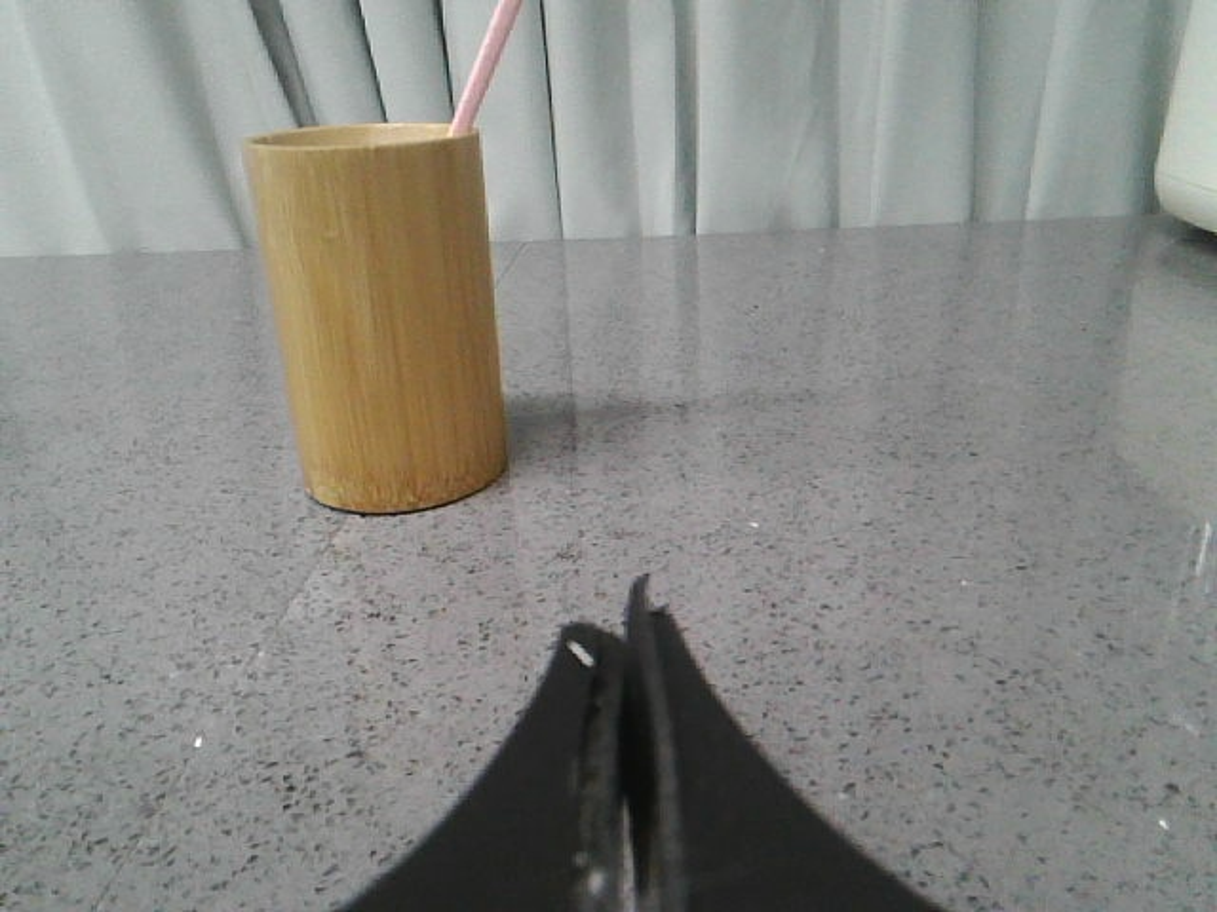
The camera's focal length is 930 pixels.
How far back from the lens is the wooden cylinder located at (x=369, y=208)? ~30 centimeters.
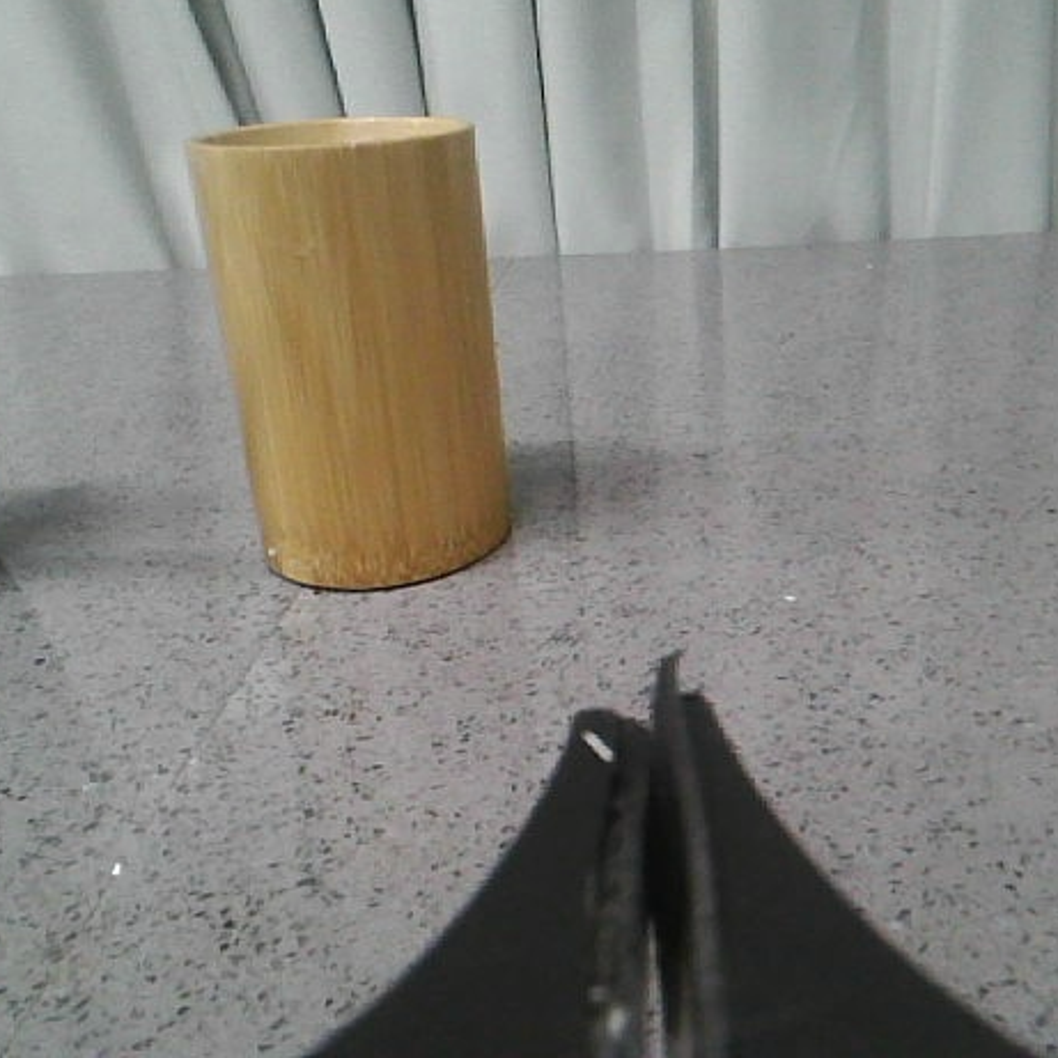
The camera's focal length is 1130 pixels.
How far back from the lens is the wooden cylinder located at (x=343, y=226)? ~30 centimeters.
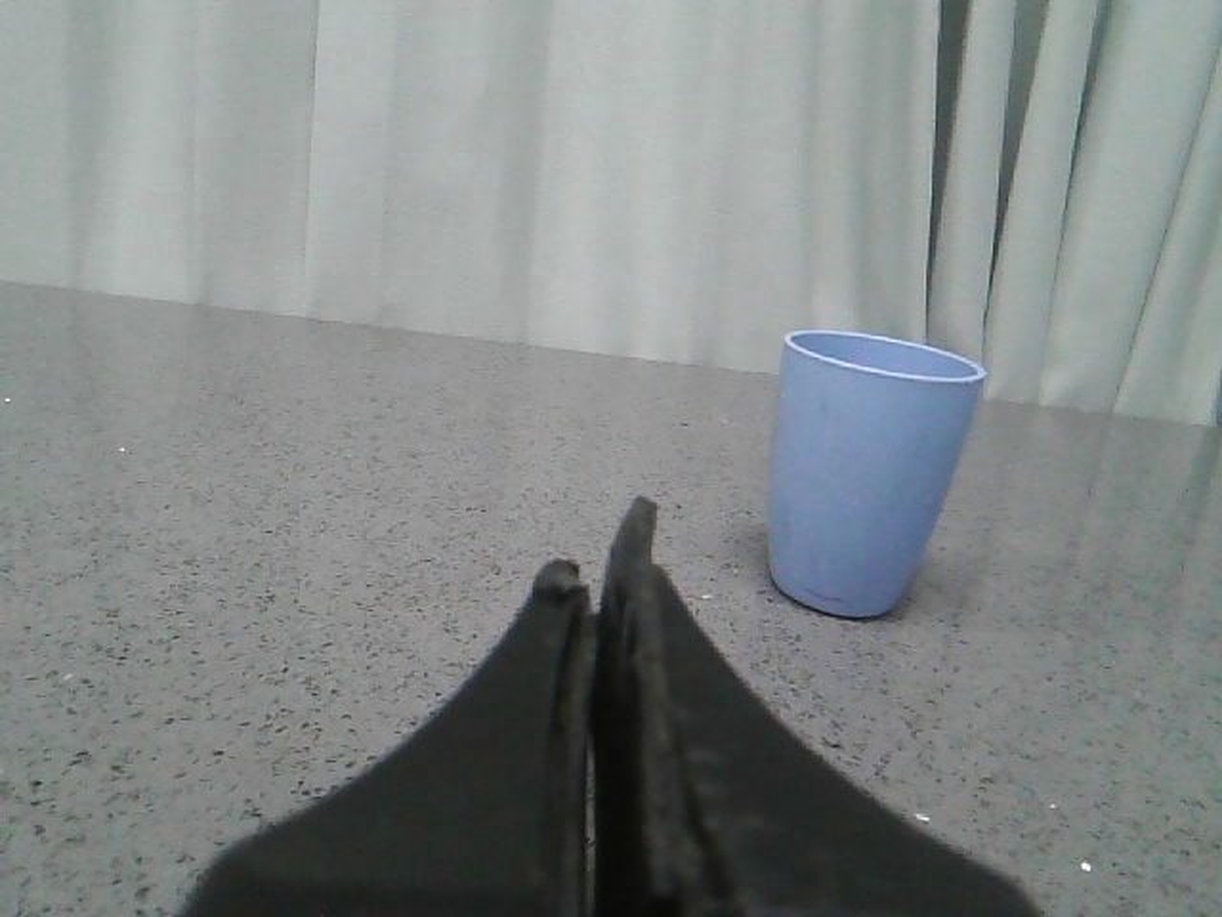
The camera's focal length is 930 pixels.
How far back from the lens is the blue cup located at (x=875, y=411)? ~34 centimeters.
